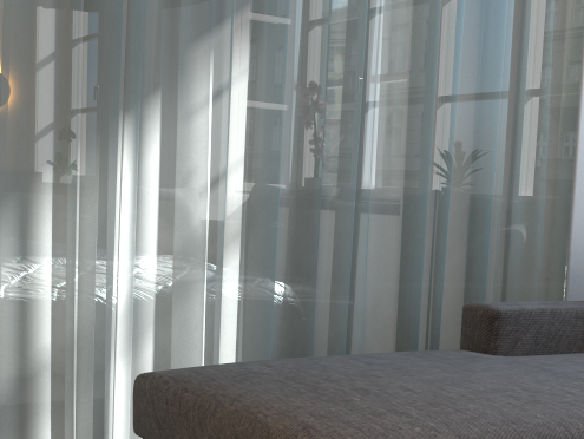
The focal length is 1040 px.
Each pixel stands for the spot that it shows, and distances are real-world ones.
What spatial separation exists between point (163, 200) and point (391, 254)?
2.33ft

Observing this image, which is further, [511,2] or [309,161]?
[511,2]

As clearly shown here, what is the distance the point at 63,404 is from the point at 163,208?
53cm

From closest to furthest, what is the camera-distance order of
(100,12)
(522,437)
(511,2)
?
(522,437) < (100,12) < (511,2)

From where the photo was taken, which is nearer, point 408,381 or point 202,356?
point 408,381

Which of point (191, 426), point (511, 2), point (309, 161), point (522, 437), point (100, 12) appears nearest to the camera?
point (522, 437)

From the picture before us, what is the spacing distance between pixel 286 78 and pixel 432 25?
0.51 metres

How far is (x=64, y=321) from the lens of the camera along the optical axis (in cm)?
255

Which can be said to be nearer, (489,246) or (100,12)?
(100,12)

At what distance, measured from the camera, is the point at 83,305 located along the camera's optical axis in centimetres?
257

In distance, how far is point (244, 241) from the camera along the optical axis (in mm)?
2774

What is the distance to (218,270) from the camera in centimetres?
274

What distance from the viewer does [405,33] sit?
3.00m

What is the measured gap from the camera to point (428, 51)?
304 centimetres

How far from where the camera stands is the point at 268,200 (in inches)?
110

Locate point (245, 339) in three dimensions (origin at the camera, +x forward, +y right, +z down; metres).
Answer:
(2.79, -0.12, 0.32)

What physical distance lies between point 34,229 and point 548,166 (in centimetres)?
162

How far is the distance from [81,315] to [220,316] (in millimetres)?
363

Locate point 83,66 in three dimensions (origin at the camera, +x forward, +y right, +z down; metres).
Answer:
(2.55, -0.48, -0.35)

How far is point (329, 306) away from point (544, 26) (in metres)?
1.14

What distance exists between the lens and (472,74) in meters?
3.12

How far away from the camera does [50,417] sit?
2.54m

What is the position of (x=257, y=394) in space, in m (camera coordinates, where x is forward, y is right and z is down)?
(2.10, -0.07, 0.35)
